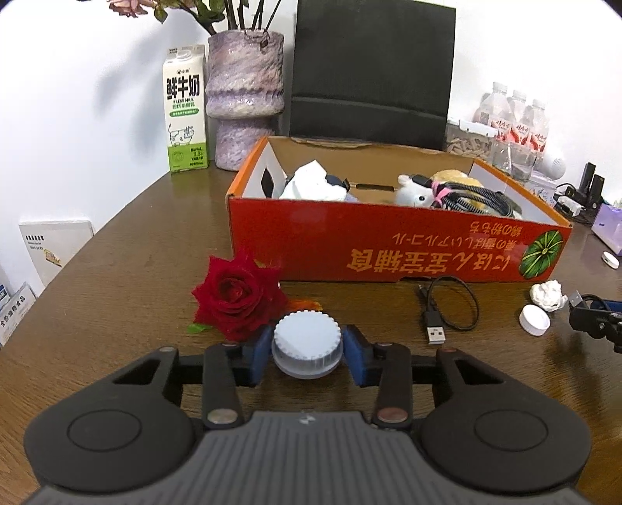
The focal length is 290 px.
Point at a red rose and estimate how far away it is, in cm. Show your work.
Pixel: (237, 295)
Opposite edges: (221, 333), (257, 265)
Span in pixels = √((257 - 221)² + (333 - 265)²) = 77 px
Physical span ≈ 4.8 cm
Depth = focal length × physical span / span in pixels = 290 × 4.8 / 77 = 18.1 cm
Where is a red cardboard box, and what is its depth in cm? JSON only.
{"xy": [389, 249], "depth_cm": 20.9}
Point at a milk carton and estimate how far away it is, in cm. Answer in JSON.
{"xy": [185, 113], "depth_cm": 41.5}
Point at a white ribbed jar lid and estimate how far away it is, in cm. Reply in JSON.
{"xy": [307, 344], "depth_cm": 14.2}
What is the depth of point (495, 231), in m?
0.20
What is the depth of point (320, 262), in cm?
21.6
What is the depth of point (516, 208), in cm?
29.2
